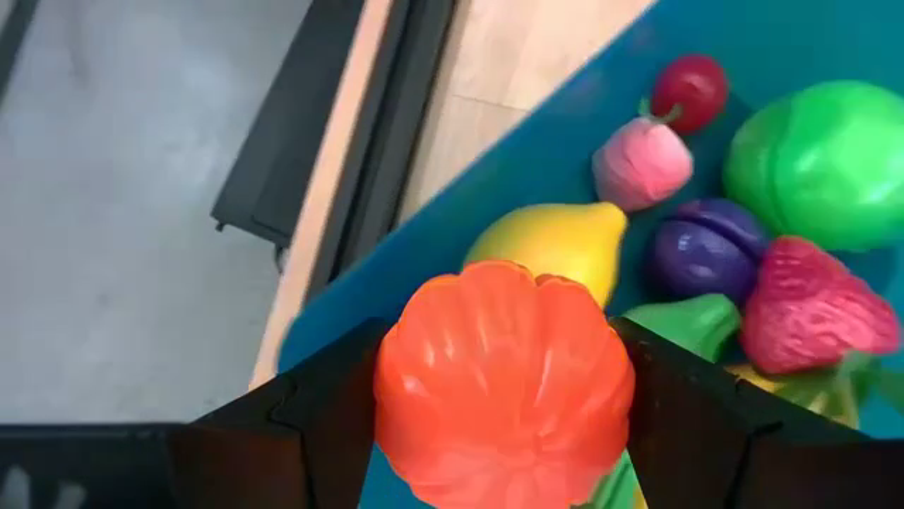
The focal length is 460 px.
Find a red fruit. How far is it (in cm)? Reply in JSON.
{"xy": [692, 84], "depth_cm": 14.9}
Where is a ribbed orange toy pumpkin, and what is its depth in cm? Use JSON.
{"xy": [503, 383], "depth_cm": 7.7}
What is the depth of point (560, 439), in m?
0.08
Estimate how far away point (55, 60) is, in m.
1.10
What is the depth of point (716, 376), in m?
0.07
